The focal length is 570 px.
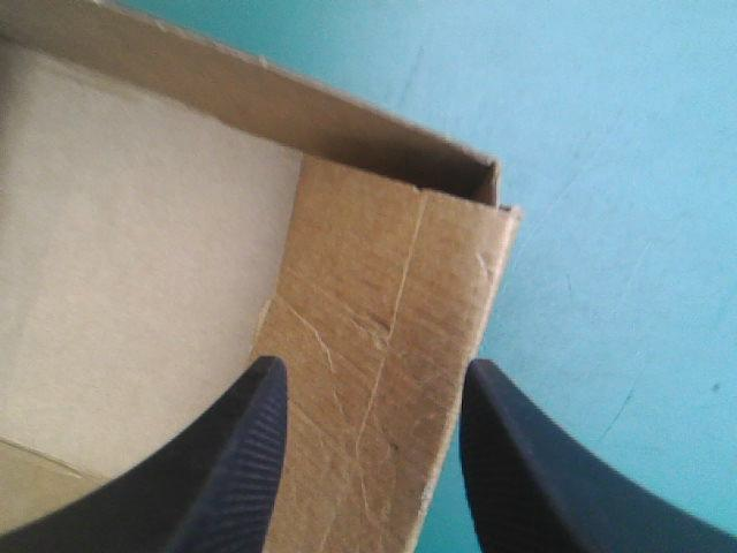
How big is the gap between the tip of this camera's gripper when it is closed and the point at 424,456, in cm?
4.1

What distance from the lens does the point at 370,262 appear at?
0.176m

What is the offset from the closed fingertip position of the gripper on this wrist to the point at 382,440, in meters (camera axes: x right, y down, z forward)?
(0.003, 0.023, 0.042)

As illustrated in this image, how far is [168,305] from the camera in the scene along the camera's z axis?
0.826ft

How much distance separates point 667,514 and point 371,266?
0.115 m

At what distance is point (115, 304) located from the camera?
25.3 centimetres

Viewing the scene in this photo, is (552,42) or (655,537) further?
(552,42)

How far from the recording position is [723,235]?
0.243m

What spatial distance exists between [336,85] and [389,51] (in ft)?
0.088

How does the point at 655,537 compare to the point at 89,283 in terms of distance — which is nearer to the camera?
the point at 655,537

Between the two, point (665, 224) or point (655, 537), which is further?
point (665, 224)

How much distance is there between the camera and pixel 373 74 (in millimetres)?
247

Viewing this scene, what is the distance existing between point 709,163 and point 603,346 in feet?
0.291

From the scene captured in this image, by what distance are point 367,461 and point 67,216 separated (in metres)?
0.172

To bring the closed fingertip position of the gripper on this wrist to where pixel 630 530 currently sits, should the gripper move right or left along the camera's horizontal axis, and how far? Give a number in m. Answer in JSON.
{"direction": "right", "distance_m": 0.028}

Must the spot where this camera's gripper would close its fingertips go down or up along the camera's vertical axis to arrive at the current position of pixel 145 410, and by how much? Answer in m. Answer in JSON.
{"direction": "down", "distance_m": 0.040}

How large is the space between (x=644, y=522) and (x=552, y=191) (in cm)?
19.5

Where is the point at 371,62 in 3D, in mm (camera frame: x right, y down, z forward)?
(2, -81, 246)

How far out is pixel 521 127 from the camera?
0.245 meters

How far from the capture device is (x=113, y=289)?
252 millimetres

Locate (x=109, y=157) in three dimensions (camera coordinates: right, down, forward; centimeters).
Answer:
(-11.0, -4.0, 24.5)

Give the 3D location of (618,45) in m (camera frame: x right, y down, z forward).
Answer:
(0.105, -0.085, 0.239)

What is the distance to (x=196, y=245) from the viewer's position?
0.248m

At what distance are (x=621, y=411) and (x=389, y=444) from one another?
0.140 meters

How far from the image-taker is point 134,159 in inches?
9.65
